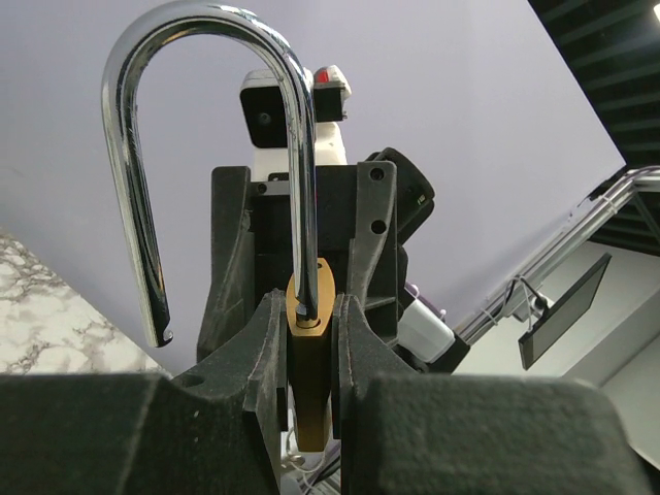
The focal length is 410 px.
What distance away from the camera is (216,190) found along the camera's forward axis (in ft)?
0.728

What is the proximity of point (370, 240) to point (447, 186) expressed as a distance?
0.609 metres

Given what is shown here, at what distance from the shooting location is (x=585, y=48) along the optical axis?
2.112 meters

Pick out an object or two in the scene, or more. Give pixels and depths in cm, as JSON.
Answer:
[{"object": "chrome shackle", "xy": [207, 18], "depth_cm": 8.7}]

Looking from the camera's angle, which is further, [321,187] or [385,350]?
[321,187]

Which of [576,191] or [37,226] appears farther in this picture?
[576,191]

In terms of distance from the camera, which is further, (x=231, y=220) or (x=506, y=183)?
(x=506, y=183)

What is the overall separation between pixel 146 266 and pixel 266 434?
2.52 inches

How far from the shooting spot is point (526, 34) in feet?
2.346

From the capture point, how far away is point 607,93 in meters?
2.202

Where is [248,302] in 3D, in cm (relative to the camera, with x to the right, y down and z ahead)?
(-4.3, 2.5, 20.4)

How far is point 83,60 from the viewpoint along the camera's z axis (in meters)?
0.656

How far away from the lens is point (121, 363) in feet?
2.133

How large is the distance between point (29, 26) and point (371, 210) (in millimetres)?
744

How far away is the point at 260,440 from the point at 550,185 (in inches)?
33.65

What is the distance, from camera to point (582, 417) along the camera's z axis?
31mm

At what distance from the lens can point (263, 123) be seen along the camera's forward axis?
241 mm

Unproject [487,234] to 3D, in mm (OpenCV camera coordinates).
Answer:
(302, -35, 793)
